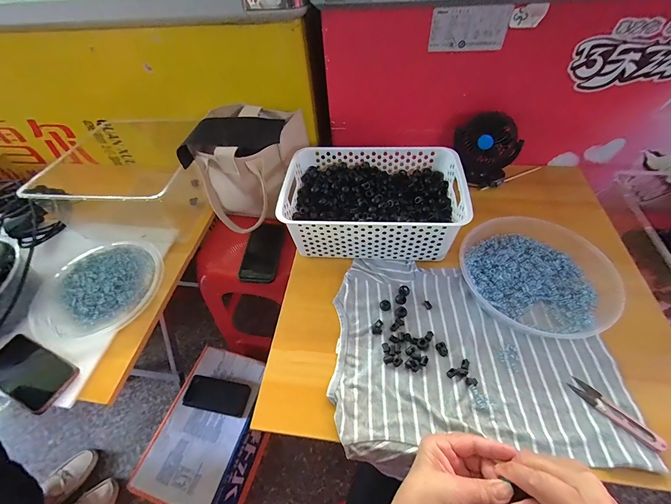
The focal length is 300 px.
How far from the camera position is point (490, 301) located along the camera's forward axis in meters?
0.482

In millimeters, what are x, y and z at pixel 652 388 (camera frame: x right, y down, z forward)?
(430, 186, 410)

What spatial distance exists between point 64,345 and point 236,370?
0.381 metres

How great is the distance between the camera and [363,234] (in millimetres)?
490

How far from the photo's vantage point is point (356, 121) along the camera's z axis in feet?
2.231

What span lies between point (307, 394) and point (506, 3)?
2.237 ft

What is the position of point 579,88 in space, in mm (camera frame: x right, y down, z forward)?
(456, -306, 567)

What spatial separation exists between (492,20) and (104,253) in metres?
0.866

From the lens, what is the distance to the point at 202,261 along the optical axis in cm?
71.0

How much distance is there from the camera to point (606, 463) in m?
0.357

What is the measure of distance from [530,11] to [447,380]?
1.924 feet

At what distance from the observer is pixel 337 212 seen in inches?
22.61

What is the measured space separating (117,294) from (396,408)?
537 mm

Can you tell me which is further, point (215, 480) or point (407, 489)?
point (215, 480)

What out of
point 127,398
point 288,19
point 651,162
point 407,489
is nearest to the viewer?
point 407,489

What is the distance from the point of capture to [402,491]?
292 mm

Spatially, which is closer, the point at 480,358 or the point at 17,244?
the point at 480,358

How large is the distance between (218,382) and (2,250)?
494 millimetres

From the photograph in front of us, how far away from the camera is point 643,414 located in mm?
389

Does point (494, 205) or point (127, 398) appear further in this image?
point (127, 398)

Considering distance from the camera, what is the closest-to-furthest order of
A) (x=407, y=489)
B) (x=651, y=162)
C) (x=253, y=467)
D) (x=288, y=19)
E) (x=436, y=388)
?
(x=407, y=489) < (x=436, y=388) < (x=288, y=19) < (x=651, y=162) < (x=253, y=467)

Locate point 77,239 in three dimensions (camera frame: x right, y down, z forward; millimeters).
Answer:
(-583, -28, 682)

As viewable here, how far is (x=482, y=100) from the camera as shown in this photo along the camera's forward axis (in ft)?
2.413
